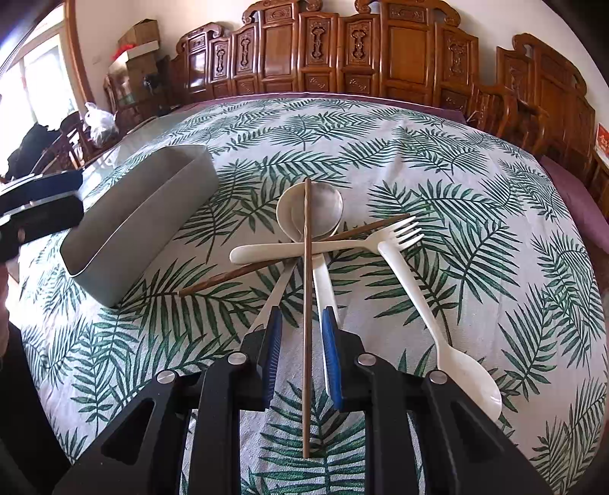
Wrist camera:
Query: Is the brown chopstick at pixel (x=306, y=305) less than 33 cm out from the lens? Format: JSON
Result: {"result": true}
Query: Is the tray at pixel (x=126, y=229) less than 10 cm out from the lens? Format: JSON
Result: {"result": false}
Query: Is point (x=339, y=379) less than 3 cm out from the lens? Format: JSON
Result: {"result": false}
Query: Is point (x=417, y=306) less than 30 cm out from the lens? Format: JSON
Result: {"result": true}
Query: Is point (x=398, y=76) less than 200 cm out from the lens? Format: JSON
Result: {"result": true}
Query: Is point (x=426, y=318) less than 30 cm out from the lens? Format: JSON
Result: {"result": true}
